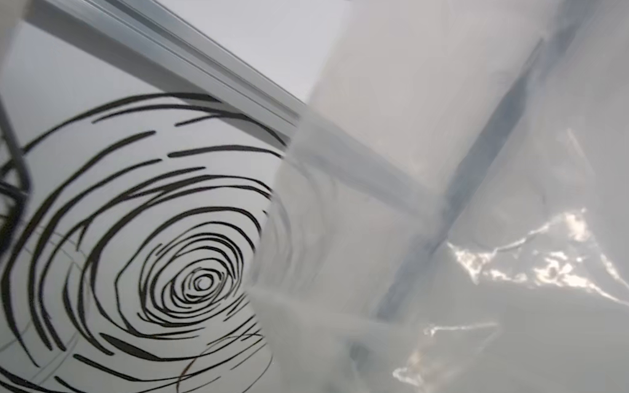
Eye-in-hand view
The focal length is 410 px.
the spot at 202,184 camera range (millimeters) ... 377
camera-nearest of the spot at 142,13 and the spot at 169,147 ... spot at 142,13
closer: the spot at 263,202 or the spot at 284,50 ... spot at 284,50
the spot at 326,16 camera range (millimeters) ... 362
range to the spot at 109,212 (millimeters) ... 347
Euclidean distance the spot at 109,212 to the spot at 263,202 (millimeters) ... 128
